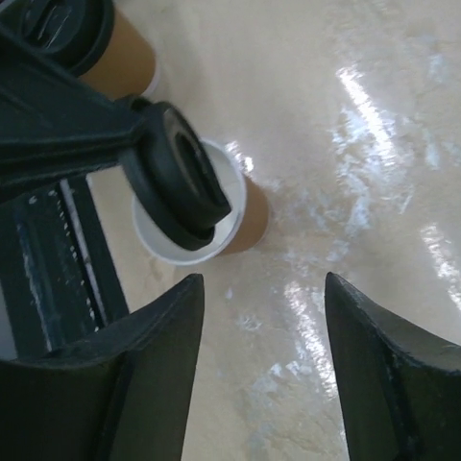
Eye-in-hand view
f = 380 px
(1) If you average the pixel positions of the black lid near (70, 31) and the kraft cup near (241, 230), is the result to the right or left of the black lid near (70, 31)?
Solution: Right.
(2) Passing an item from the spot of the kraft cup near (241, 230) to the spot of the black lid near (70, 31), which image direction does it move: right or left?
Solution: Left.
